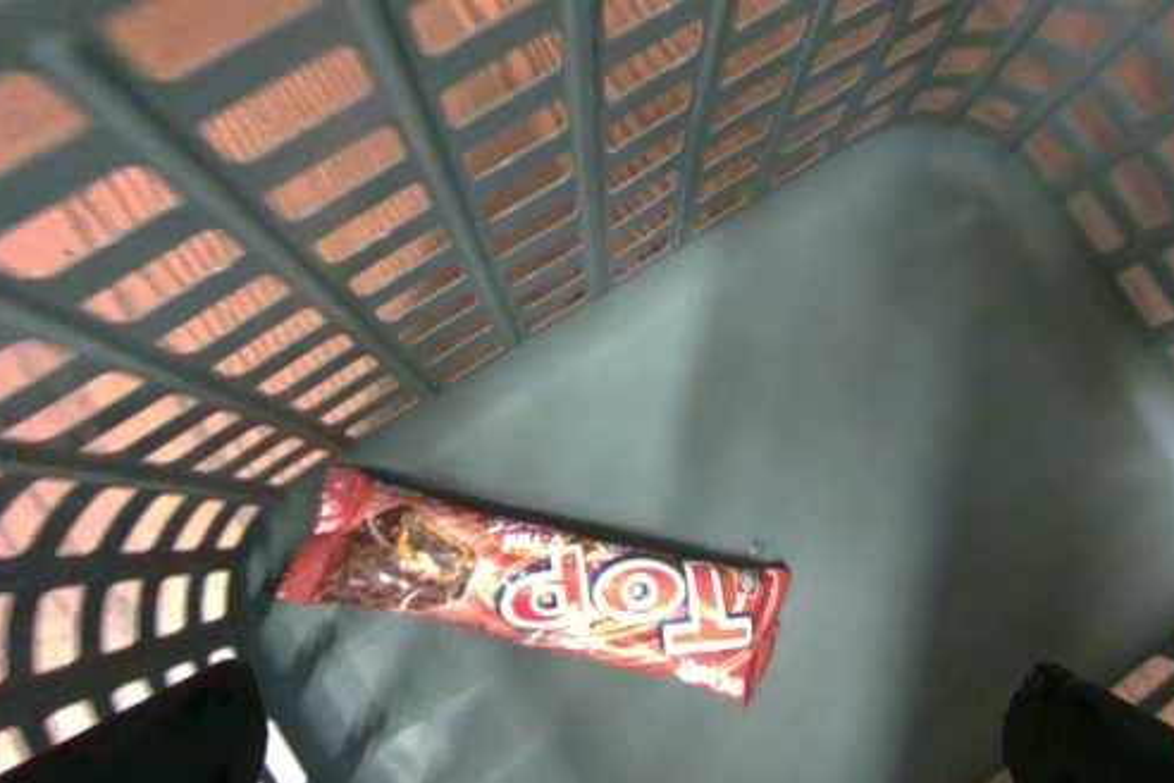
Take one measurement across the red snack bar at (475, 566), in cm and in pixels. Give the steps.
Physical span ≈ 17.7 cm
Endpoints: (311, 530), (777, 634)
Apparent span = √((777 - 311)² + (634 - 530)²) = 477 px
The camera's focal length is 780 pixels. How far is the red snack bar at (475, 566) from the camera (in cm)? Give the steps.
Depth = focal length · physical span / apparent span = 780 · 17.7 / 477 = 28.9 cm
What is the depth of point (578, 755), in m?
0.293
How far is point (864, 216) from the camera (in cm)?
31.9
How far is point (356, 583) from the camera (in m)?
0.272
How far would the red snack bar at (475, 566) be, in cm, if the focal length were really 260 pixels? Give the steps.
Depth = focal length · physical span / apparent span = 260 · 17.7 / 477 = 9.6 cm
